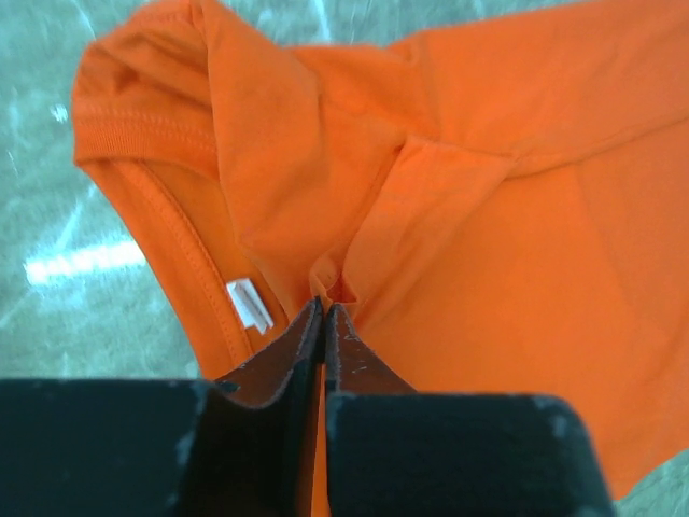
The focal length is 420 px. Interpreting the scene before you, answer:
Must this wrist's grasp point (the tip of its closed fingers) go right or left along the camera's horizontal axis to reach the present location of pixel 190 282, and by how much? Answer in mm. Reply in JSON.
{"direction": "left", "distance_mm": 72}

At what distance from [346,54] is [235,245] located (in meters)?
0.120

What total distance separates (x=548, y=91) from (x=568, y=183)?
6.5cm

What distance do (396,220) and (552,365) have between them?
0.156 m

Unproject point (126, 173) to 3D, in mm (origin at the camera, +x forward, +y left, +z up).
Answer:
(207, 107, 43)

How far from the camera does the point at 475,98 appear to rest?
0.874 feet

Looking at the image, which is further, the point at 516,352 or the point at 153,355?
the point at 516,352

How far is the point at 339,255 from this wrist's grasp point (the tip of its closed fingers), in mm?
83

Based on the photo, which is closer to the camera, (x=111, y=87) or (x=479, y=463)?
(x=479, y=463)

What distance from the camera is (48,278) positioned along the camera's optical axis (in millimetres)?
201

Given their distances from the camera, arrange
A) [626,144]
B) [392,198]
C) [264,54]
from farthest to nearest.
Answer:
[626,144], [392,198], [264,54]

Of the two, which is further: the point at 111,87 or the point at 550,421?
the point at 111,87

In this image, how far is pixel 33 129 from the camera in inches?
7.90

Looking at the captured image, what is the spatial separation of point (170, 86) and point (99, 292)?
10.7 cm

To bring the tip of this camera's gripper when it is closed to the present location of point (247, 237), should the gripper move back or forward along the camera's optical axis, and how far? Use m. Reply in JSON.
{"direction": "forward", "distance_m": 0.058}

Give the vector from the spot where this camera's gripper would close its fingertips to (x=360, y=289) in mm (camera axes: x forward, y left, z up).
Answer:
(76, -15, 3)

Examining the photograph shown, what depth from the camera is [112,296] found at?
0.687 feet

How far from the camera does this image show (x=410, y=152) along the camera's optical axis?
23.6 centimetres

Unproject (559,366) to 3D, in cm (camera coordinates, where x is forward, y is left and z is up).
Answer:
(28.5, -14.8, -7.2)

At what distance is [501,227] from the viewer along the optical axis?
10.73 inches

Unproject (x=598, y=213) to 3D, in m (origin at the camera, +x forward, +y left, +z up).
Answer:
(0.298, -0.182, 0.034)

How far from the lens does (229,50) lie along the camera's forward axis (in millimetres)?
189

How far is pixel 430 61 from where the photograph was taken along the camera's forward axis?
0.253 m

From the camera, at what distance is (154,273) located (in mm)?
211

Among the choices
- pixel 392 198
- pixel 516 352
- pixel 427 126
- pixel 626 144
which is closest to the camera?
pixel 392 198

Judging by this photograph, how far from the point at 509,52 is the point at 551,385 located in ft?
0.736

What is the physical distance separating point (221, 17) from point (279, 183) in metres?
0.078
